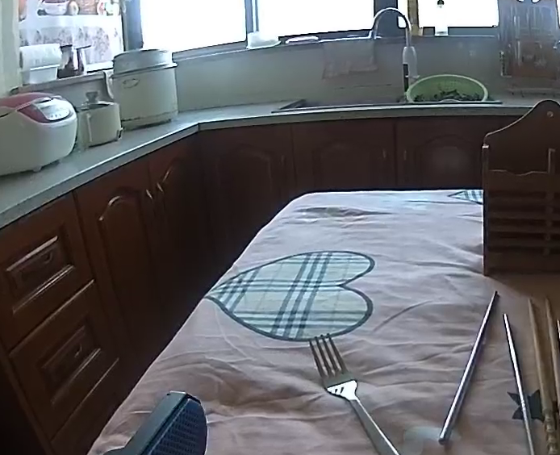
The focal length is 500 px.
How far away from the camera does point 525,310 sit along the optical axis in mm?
401

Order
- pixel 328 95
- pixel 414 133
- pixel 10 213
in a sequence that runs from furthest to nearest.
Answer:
pixel 328 95 → pixel 414 133 → pixel 10 213

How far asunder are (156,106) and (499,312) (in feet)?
5.26

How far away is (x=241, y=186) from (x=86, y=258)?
0.78 meters

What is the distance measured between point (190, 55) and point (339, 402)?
2.04 meters

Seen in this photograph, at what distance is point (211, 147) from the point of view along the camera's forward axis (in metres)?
1.84

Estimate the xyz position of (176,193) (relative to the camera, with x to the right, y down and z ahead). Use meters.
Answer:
(-0.345, -0.113, 1.656)

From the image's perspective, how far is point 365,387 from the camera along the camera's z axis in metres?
0.34

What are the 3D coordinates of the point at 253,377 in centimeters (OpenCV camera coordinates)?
(-2.3, 11.5, 38.4)

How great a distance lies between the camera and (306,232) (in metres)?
0.68

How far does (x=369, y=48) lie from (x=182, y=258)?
3.507ft

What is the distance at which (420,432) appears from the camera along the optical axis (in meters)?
0.29

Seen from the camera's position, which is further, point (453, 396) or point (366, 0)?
point (366, 0)

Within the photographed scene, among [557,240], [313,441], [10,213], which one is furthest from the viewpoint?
[10,213]

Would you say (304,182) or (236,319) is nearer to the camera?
(236,319)

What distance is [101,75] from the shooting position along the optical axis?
1754mm

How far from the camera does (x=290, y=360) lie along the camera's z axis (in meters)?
0.40

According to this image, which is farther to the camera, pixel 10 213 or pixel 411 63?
pixel 411 63

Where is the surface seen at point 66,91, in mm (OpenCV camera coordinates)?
(-835, -507, 1772)

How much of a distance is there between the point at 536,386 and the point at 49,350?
1.03m

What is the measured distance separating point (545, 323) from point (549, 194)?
0.13 metres

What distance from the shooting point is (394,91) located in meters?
1.94

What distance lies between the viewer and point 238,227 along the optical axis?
75.76 inches
